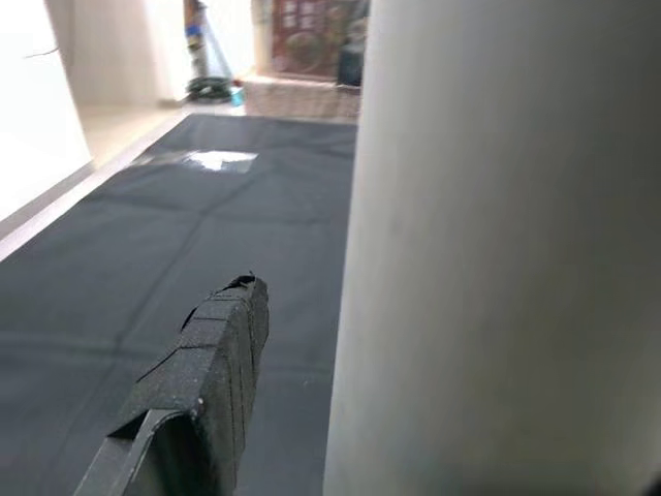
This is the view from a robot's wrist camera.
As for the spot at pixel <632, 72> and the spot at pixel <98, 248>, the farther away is the spot at pixel <98, 248>.
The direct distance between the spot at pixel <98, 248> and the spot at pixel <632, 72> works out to 40.4 cm.
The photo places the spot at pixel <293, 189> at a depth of 48.4 cm.
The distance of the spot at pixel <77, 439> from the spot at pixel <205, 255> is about 17.4 cm.
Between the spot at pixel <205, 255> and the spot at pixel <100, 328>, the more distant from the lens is the spot at pixel <205, 255>.
